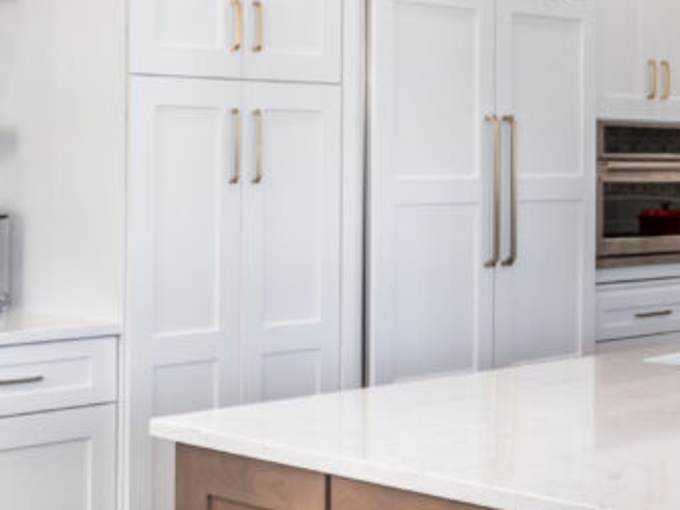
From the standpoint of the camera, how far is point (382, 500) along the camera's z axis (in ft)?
7.16

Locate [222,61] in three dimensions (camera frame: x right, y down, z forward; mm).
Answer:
(-313, -518, 3983)

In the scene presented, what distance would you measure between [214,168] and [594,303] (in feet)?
5.70

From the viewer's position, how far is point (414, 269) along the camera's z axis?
177 inches

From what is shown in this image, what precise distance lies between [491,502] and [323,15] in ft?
8.07

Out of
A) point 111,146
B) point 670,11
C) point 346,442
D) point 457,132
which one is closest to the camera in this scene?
point 346,442

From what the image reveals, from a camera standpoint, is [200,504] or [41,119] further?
[41,119]

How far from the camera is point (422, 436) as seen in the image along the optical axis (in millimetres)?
2372

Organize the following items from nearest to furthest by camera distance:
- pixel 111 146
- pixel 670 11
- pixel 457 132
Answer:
1. pixel 111 146
2. pixel 457 132
3. pixel 670 11

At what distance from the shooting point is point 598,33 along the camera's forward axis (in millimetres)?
5165

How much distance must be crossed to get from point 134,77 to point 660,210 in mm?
2428

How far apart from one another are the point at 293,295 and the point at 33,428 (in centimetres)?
87

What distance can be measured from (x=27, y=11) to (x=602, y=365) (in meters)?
1.92

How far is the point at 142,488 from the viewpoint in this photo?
3905mm

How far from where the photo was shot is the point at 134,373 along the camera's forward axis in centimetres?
385

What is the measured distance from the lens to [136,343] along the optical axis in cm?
385

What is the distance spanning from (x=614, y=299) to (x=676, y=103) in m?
0.80

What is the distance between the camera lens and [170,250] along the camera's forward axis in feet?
12.9

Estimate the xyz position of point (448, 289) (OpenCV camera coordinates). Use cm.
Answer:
(34, 10, 461)

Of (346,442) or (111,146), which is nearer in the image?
(346,442)

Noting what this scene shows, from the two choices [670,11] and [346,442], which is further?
[670,11]

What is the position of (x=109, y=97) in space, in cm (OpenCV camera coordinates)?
(-59, -40, 384)

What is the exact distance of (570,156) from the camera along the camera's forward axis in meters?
5.01
